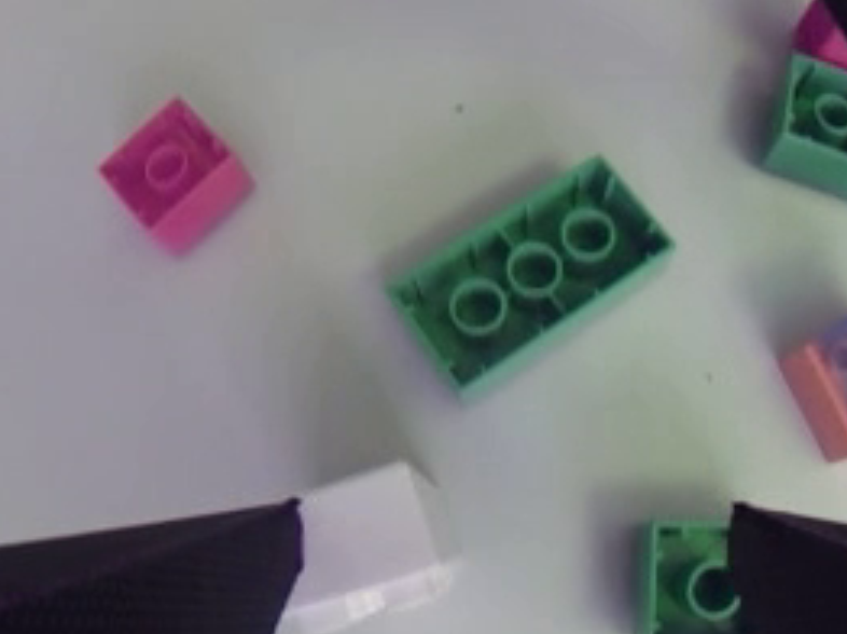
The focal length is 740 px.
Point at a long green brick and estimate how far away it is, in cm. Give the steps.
Position in the image: (528, 276)
Edge pixels: (424, 348), (636, 201)
Size in pixels = √((636 - 424)² + (348 - 201)²) = 258 px
True size ≈ 6.4 cm
Depth = focal length · true size / size in pixels = 740 · 6.4 / 258 = 18.4 cm
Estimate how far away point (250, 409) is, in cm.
18.3
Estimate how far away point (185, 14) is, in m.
0.219
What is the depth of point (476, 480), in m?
0.180
